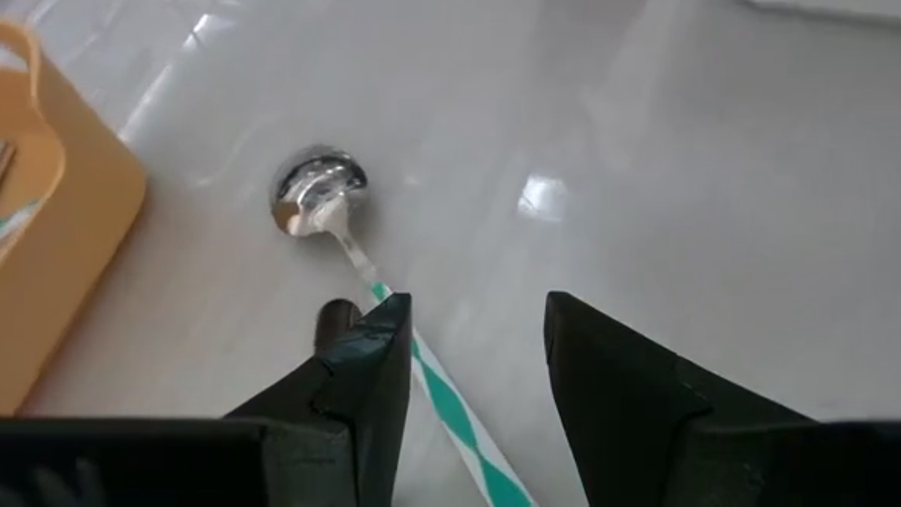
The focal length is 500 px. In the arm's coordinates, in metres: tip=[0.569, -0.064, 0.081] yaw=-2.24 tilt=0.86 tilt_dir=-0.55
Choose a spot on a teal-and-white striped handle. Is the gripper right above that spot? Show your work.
Teal-and-white striped handle: pixel (452, 408)
Where the gripper would land: (488, 395)
Offset right in the image ~ -0.013 m
Offset up in the image ~ -0.006 m
Image right, in the arm's axes = (cos(yaw), sin(yaw)) = (cos(-2.24), sin(-2.24)) = (-0.620, -0.784)
Image up, in the arm's axes = (-sin(yaw), cos(yaw)) = (0.784, -0.620)
Move = offset right * image right + offset up * image up = -0.013 * (-0.620, -0.784) + (-0.006) * (0.784, -0.620) = (0.003, 0.014) m
Goal = tip + move = (0.569, -0.064) + (0.003, 0.014) = (0.572, -0.050) m
Distance to move = sqrt(0.003**2 + 0.014**2) = 0.014 m
Lined up (within 0.02 m)? 0.014 < 0.02, so yes
